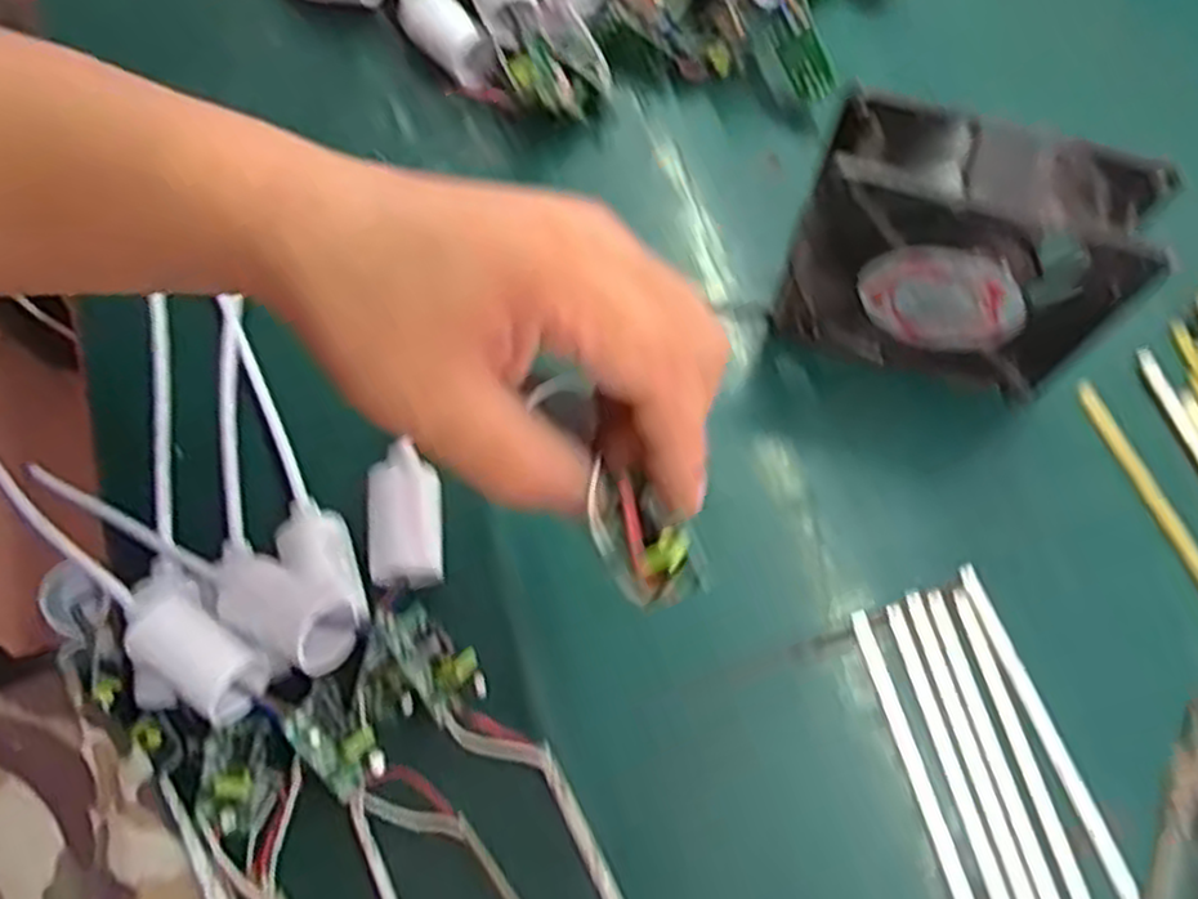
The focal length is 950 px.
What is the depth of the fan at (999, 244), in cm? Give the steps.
Edges: (814, 182), (1169, 272)
Actual size ≈ 14.3 cm
Size in pixels = √((1169 − 814)² + (272 − 182)²) = 366 px
Distance from the camera = focal length × actual size ÷ size in pixels = 950 × 14.3 ÷ 366 = 37.1 cm
